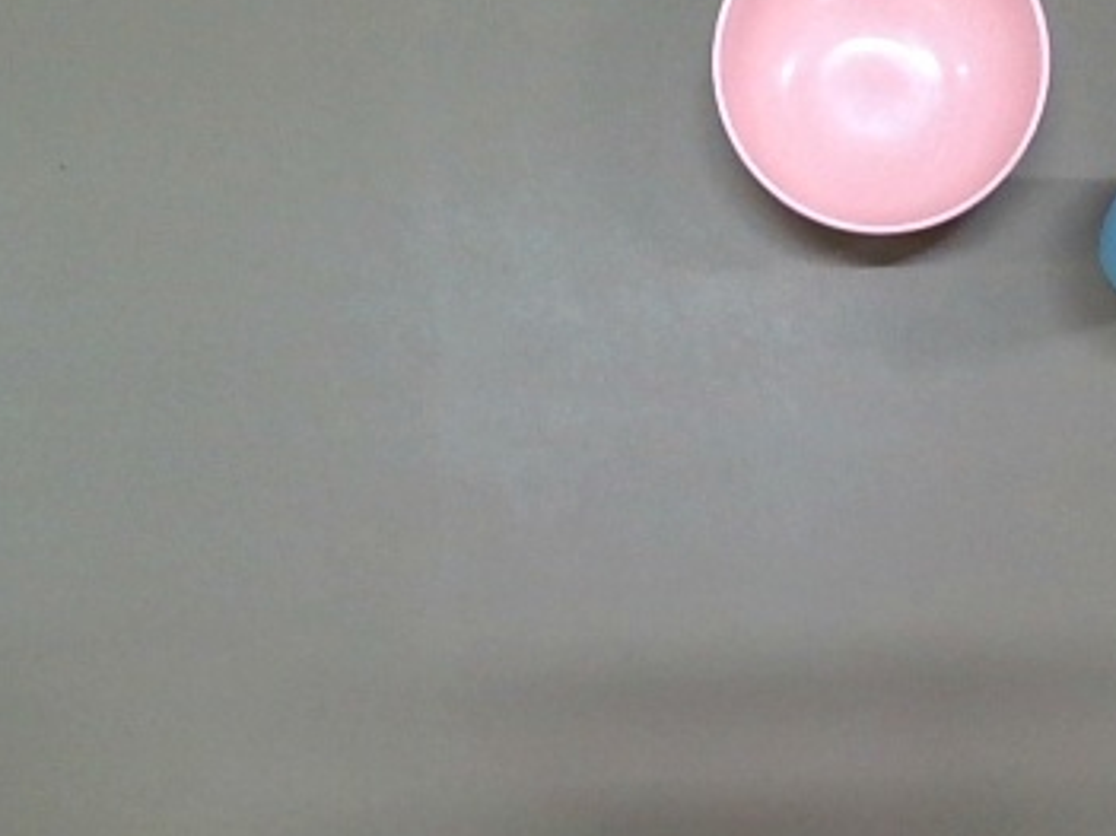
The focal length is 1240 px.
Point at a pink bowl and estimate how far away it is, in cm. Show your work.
Position in the image: (882, 36)
Edges: (713, 61), (1047, 61)
Span in the image = 1047 - 713 = 334 px
Actual span ≈ 13.4 cm
Distance from the camera = focal length * actual span / span in the image = 1240 * 13.4 / 334 = 49.7 cm
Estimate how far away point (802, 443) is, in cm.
55.6
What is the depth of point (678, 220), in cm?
54.8
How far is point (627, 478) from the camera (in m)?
0.557
